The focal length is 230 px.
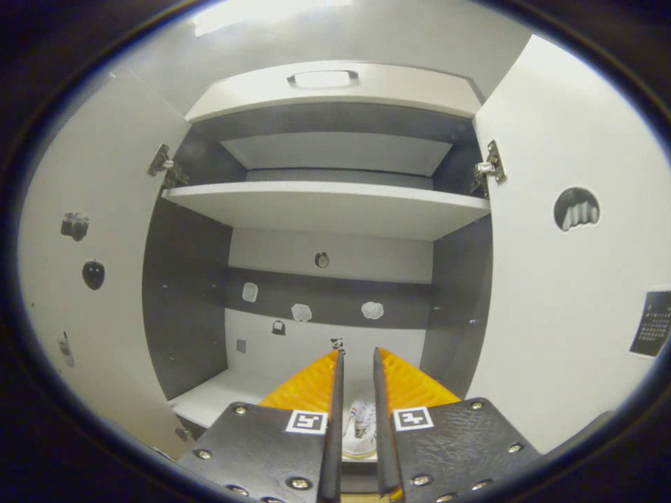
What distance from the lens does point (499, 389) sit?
0.442 ft

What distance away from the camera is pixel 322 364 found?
0.118 metres

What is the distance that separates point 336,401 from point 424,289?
422 millimetres

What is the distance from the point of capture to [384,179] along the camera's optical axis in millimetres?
504

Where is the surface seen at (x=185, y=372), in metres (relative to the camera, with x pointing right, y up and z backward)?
(-0.308, -0.268, -0.310)

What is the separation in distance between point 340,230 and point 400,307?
8.87 inches

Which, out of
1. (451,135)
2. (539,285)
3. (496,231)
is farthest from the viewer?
(451,135)

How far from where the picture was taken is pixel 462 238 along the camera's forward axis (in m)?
0.314

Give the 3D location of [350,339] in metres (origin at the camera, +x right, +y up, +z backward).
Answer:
(0.030, -0.216, -0.453)

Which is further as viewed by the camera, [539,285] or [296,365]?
[296,365]

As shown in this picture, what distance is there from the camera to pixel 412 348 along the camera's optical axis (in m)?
0.438

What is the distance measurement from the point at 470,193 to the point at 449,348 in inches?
11.24

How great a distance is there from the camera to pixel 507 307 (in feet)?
0.538

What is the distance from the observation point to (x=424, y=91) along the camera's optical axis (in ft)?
0.757

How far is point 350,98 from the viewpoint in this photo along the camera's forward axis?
9.52 inches

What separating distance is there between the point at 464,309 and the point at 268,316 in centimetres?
40.1

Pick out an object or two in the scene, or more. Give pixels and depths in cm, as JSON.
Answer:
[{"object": "shelf", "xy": [213, 395], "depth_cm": 33.5}]

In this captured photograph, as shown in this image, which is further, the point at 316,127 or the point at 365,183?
the point at 365,183
